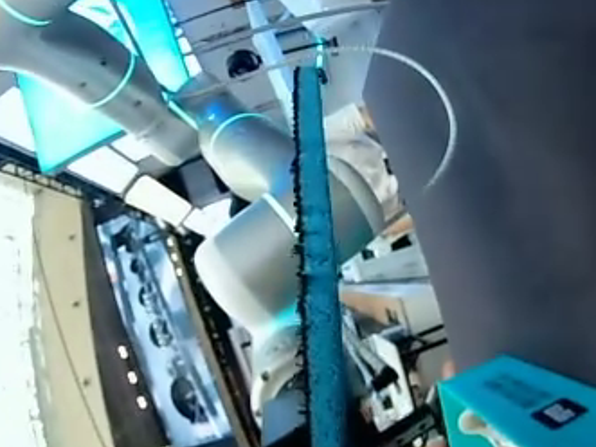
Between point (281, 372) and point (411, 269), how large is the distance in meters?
3.051

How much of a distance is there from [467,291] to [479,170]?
272 mm

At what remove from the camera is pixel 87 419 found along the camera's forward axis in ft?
14.533

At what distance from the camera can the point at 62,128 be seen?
1185 mm

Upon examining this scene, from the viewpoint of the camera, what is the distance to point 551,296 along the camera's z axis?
1.334 ft

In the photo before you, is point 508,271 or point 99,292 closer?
point 508,271

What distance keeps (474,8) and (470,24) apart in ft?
0.090

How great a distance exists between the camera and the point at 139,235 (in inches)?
266.14

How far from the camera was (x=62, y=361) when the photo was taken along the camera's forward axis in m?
4.597

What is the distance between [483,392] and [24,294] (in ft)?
19.527

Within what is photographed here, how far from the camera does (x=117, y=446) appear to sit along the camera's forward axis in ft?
15.887

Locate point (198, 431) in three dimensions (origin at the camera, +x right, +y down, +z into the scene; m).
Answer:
(-1.925, 3.907, 6.320)

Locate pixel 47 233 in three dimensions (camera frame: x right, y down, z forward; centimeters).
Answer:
(-402.8, -5.2, 524.9)

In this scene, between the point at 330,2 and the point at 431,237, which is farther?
the point at 330,2

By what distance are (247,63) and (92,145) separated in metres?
2.560

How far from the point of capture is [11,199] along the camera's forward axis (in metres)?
4.584

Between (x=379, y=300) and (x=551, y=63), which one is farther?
(x=379, y=300)

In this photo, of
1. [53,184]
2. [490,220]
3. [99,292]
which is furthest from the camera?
[99,292]

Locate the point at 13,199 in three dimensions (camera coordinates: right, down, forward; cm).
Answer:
(-424.8, -63.4, 462.0)

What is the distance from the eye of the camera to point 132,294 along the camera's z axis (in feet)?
21.380

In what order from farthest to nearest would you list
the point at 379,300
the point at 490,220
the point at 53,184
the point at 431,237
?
the point at 53,184, the point at 379,300, the point at 431,237, the point at 490,220

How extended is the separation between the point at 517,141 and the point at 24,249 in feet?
20.214

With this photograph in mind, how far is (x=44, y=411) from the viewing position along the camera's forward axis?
420.5cm
